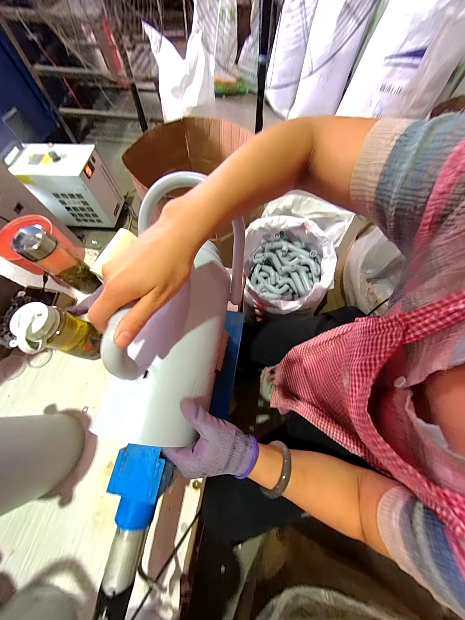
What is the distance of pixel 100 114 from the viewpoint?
1838mm

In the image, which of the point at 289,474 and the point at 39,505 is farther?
the point at 39,505

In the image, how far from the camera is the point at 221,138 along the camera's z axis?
115.1cm

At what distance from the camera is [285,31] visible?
832mm

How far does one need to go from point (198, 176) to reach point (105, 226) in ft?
5.25

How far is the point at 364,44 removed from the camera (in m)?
1.26

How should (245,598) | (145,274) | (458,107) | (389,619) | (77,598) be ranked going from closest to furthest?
1. (145,274)
2. (77,598)
3. (389,619)
4. (245,598)
5. (458,107)

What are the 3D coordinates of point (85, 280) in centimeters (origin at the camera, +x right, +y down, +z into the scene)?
(-40.4, -8.0, 56.5)

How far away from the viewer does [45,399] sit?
19.56 inches

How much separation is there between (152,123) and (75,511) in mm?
2368

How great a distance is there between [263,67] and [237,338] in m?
1.34

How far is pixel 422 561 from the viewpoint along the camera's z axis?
20.7 centimetres

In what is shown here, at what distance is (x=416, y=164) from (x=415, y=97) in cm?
170.6

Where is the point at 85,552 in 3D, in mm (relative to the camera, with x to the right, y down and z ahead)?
(-273, 451, 379)

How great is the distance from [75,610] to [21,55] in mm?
2994

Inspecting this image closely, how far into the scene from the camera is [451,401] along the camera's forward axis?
7.66 inches

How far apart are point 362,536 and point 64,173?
190.6 cm

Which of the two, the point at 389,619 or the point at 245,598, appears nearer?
the point at 389,619

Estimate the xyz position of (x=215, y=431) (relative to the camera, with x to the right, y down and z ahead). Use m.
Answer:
(-0.022, 0.152, 0.256)

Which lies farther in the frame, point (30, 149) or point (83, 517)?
point (30, 149)

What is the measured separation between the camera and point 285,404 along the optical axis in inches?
22.22

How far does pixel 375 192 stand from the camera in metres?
0.22

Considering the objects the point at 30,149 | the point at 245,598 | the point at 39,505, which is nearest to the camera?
the point at 39,505
